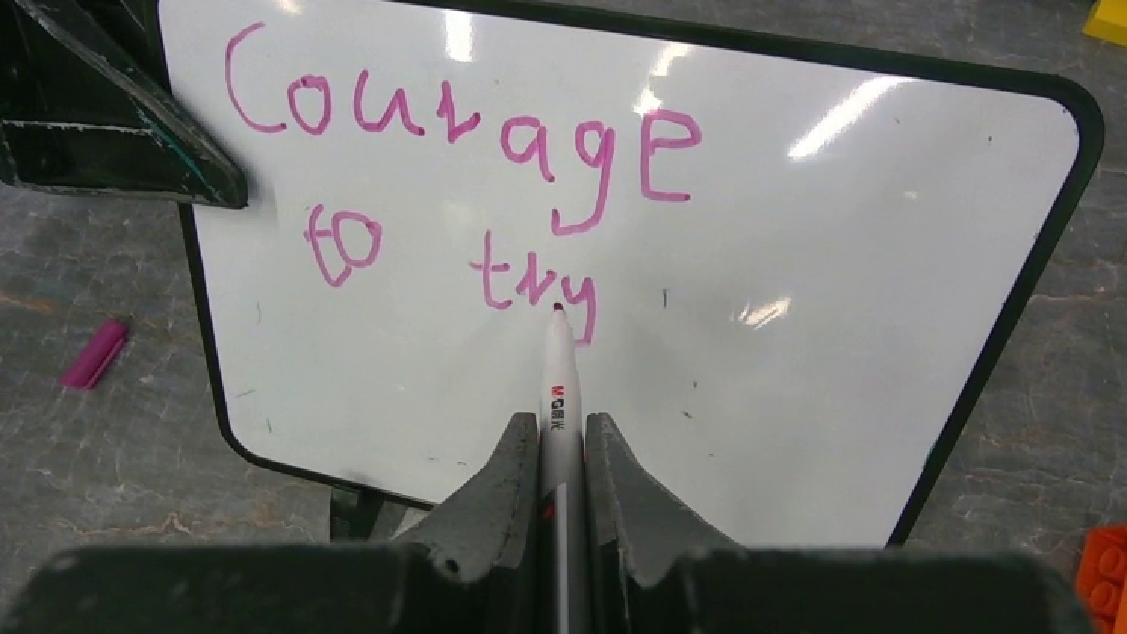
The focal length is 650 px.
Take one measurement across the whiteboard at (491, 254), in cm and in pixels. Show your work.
Actual size: about 29.4 cm
Edges: (192, 215), (1010, 322)
Size in the image = sqrt((1010 - 192)^2 + (322 - 215)^2) = 825 px
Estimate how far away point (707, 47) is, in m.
0.188
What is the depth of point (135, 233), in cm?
38.6
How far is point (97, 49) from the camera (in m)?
0.213
